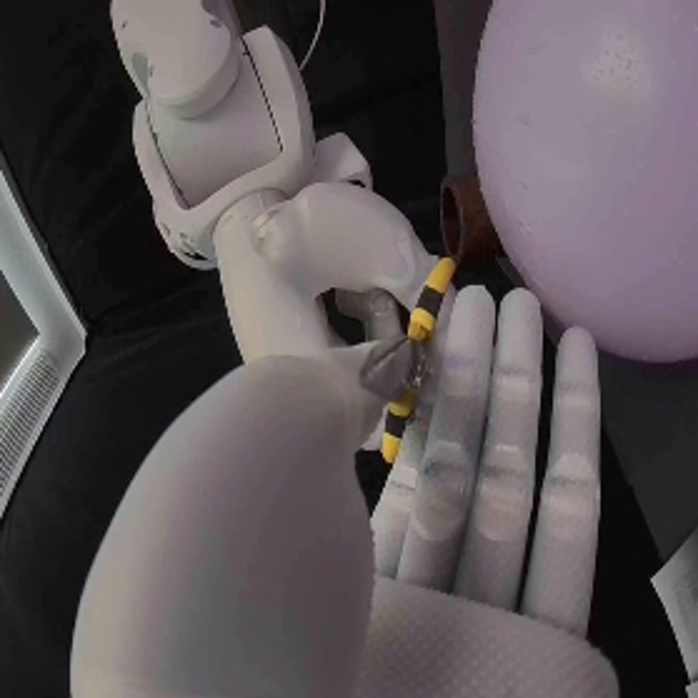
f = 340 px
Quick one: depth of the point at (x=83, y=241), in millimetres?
Maybe 1169mm.

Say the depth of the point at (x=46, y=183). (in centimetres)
Looks like 101cm.

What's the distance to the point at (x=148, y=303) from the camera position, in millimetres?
Looks like 1330mm.

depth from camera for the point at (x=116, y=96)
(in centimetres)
I'd say 90cm.

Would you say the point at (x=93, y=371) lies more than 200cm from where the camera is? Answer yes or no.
No.

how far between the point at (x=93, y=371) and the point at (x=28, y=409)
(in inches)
That's roughly 13in.

